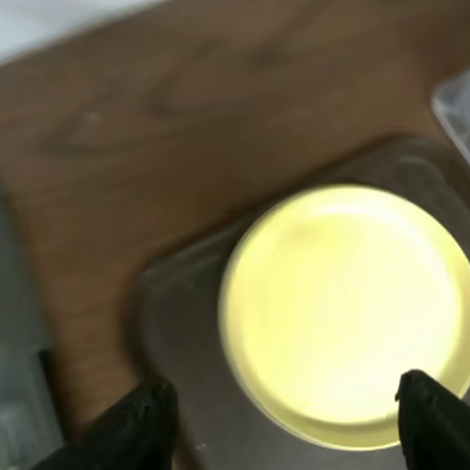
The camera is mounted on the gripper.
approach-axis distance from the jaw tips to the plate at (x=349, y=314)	8 inches.
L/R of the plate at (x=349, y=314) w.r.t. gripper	Right.
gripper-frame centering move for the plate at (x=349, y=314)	2 inches right, 5 inches down.
